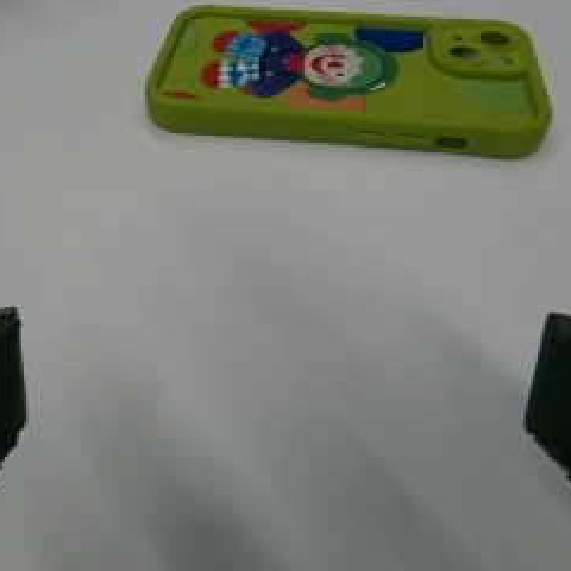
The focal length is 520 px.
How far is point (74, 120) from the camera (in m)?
0.215
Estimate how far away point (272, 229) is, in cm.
17.3
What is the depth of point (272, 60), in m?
0.211
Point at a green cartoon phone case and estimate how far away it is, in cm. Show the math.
Position in the image: (408, 82)
Opposite edges: (155, 62), (546, 93)
Size in the image = √((546 - 155)² + (93 - 62)²) = 392 px
Real size ≈ 15.0 cm
Distance from the camera = focal length · real size / size in the image = 520 · 15.0 / 392 = 19.9 cm
